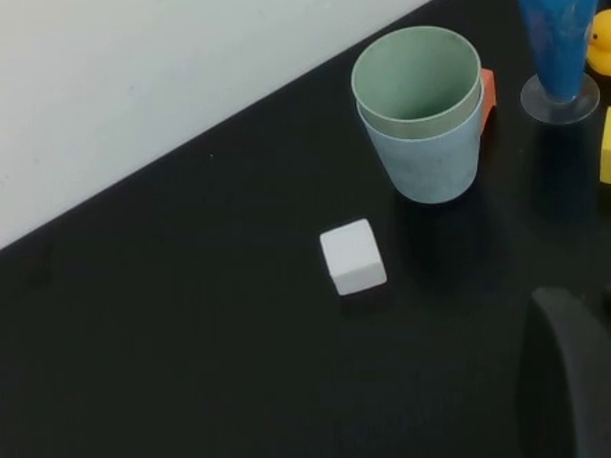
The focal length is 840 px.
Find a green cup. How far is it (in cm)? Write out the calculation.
Location: (418, 75)
Edges: (352, 82), (479, 82)
Apparent span = 479 - 352 = 127 px
Physical span: about 7.9 cm
Depth = focal length * physical span / apparent span = 840 * 7.9 / 127 = 52.3 cm
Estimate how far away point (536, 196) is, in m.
0.57
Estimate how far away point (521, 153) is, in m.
0.60
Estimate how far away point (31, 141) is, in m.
0.62
